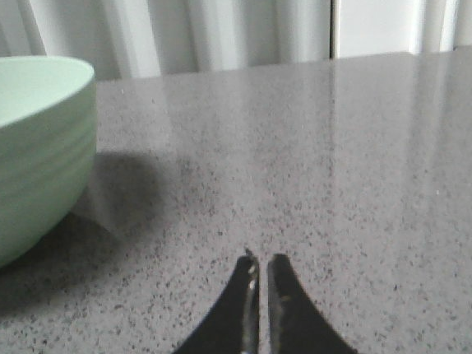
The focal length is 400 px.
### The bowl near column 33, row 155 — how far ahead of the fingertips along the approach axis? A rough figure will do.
about 9 cm

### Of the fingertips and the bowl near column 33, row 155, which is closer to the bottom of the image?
the fingertips

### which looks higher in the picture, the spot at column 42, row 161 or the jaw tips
the spot at column 42, row 161

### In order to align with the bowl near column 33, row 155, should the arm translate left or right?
left

